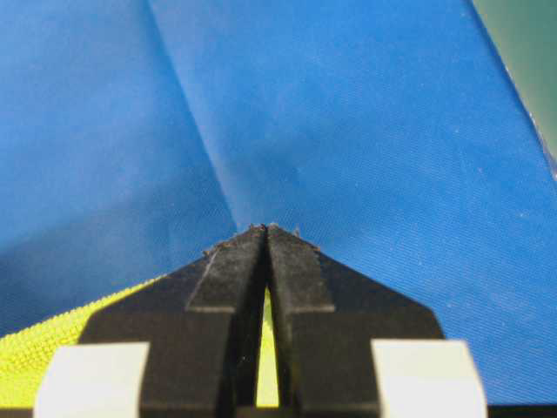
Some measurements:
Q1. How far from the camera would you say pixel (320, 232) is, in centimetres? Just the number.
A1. 26.6

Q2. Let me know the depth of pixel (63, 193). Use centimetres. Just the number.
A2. 26.2

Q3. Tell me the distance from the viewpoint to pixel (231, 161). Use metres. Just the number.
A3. 0.273

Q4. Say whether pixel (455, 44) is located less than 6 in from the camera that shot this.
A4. No

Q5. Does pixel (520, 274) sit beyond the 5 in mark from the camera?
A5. Yes

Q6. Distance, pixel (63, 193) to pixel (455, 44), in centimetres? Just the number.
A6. 21.5

